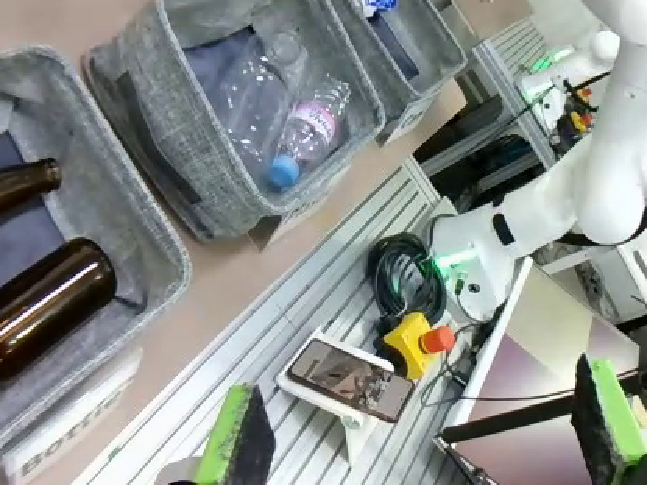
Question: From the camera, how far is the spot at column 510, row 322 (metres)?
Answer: 1.029 m

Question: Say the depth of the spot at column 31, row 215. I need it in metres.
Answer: 0.407 m

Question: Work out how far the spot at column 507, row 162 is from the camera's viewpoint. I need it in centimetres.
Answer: 254.9 cm

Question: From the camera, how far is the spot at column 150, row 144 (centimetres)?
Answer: 46.1 cm

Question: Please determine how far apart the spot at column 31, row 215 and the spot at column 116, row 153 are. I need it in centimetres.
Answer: 8.9 cm

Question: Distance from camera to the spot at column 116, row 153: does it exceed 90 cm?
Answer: Nope

